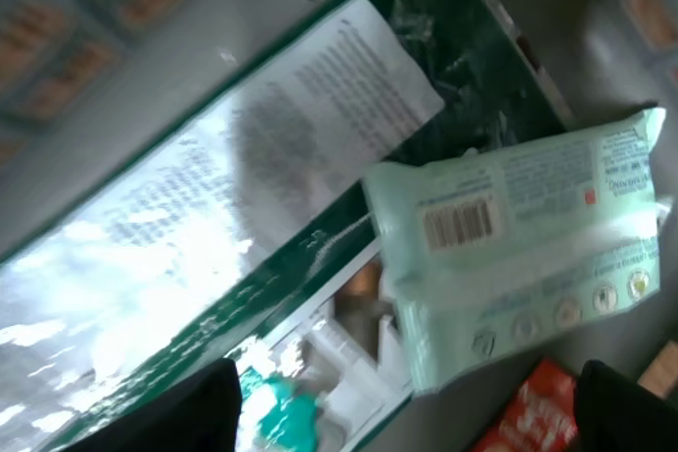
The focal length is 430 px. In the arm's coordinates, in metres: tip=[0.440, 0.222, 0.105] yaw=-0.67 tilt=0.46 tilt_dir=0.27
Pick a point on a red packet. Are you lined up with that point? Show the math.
Red packet: pixel (526, 440)
Going straight down, the gripper lands at: (351, 307)
Gap right in the image ≈ 0.078 m
Gap up in the image ≈ -0.066 m
Image right, in the arm's axes = (cos(yaw), sin(yaw)) = (cos(-0.67), sin(-0.67)) = (0.784, -0.621)
Image up, in the arm's axes = (-sin(yaw), cos(yaw)) = (0.621, 0.784)
Move = gap right × image right + gap up × image up = 0.078 × (0.784, -0.621) + (-0.066) × (0.621, 0.784) = (0.020, -0.100) m
New position = tip + move = (0.440, 0.222) + (0.020, -0.100) = (0.460, 0.122) m
Distance to move = √(0.020² + (-0.100)²) = 0.102 m
Lined up (within 0.02 m)? 0.102 ≥ 0.02, so no
